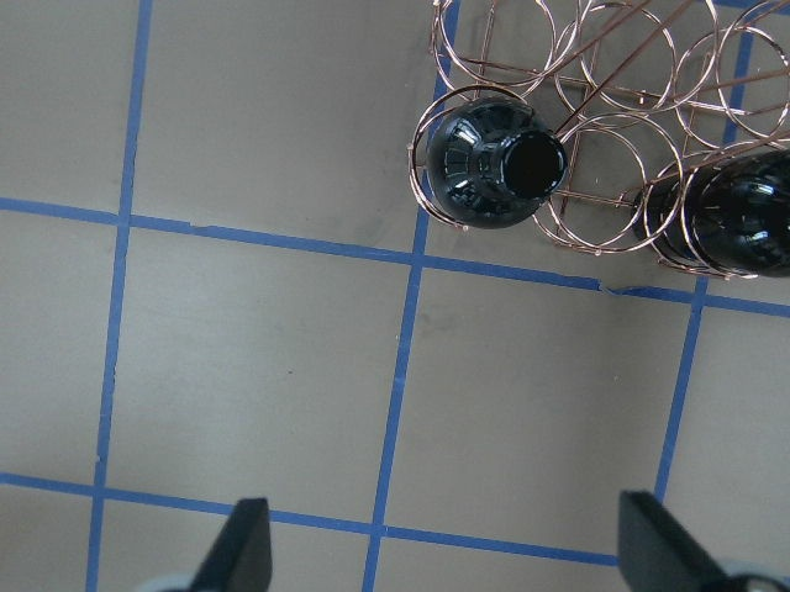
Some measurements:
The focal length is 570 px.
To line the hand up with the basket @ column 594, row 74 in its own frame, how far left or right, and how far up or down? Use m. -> Right: 0.145 m and up: 0.201 m
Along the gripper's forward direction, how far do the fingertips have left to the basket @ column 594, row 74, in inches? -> 12.8 in
